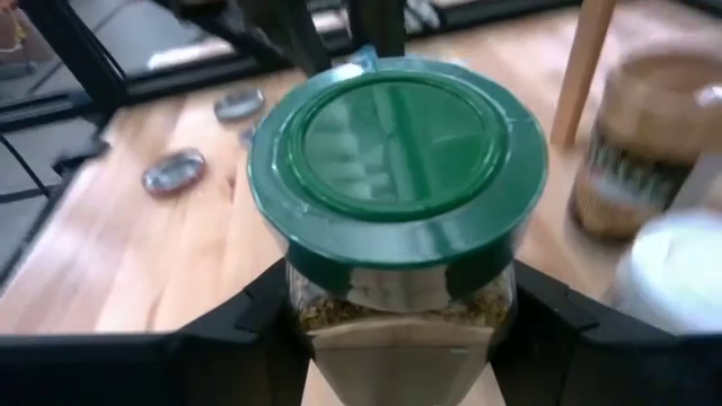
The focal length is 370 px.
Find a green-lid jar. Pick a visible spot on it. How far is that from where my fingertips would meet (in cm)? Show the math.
Where the fingertips would meet: at (395, 264), depth ≈ 10.9 cm
Green-lid jar: at (397, 165), depth ≈ 6.3 cm
Ahead = object depth - fingertip depth = 6.3 - 10.9 = -4.6 cm
Right of the fingertips ≈ -0.4 cm
Down from the fingertips ≈ -2.5 cm
Total distance = √(ahead² + right² + down²) = √((-4.6)² + (-0.4)² + (-2.5)²) = 5.3 cm
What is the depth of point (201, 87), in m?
0.48
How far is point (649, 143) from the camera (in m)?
0.17
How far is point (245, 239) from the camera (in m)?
0.29
